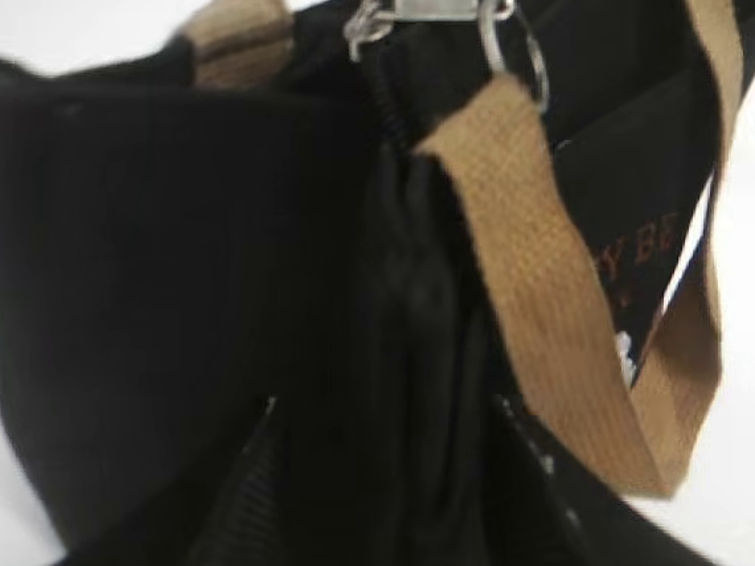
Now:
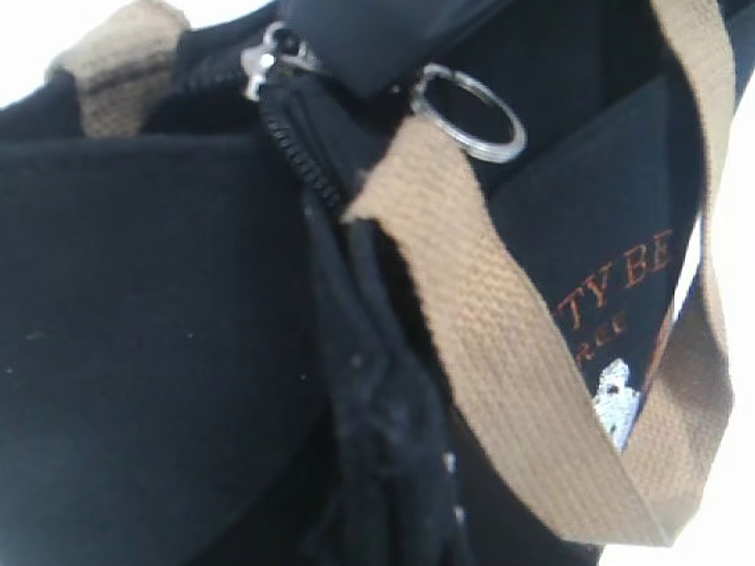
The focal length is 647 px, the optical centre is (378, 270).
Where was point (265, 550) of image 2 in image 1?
on the gripper
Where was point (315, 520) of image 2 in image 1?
on the gripper
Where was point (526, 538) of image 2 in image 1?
on the gripper
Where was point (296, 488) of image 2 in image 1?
on the gripper
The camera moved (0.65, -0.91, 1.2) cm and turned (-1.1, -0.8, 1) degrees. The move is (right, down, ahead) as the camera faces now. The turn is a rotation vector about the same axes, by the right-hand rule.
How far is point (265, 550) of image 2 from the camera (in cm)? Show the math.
Same point in image 1: it moves with the camera, so can't triangulate
Estimated depth ≈ 7.1 cm
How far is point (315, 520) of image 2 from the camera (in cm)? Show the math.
Same point in image 1: it moves with the camera, so can't triangulate
Estimated depth ≈ 7.7 cm
